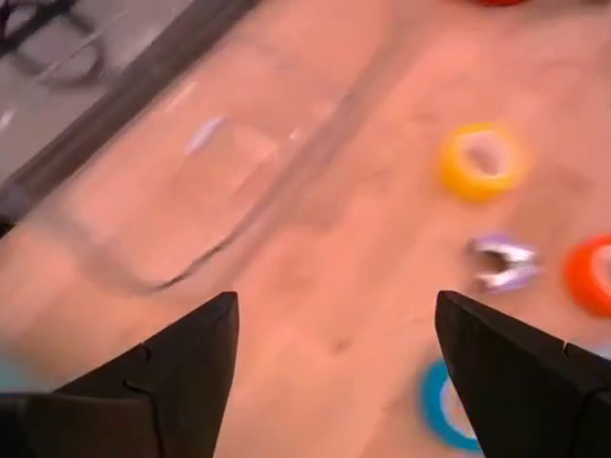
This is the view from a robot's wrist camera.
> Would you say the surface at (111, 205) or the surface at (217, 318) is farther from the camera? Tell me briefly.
I'd go with the surface at (111, 205).
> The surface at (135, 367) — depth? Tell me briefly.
Depth: 6.5 cm.
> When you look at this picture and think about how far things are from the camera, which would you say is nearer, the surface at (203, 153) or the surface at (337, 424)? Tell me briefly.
I'd say the surface at (337, 424).
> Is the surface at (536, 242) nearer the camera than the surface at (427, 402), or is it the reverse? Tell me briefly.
That's the surface at (427, 402).
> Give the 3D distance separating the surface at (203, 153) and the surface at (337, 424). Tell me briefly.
Straight line: 23.1 cm.
